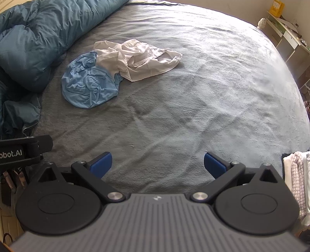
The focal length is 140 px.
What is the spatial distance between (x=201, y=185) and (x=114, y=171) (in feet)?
0.838

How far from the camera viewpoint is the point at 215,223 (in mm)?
42

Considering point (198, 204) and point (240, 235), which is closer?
point (240, 235)

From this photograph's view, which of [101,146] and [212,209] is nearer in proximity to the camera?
[212,209]

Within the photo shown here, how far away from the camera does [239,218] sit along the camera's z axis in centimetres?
4.2

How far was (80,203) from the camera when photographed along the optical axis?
0.051 metres

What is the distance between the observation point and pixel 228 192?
59 millimetres

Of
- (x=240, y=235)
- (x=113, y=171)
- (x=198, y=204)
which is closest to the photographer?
(x=240, y=235)

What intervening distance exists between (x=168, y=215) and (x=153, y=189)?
1.162ft

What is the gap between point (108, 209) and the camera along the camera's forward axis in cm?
5.2

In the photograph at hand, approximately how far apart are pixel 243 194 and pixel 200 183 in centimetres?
35.9

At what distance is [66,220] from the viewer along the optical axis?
0.039 m

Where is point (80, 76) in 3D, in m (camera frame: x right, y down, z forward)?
(-0.314, -0.214, 0.506)

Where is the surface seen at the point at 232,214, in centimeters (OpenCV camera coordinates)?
(3.0, 3.4, 4.5)

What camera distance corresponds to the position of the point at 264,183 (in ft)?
0.195

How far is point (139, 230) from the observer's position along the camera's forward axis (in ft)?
0.136

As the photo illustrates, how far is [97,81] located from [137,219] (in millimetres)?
555

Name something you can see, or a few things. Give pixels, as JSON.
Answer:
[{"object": "grey bedspread", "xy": [184, 108]}]
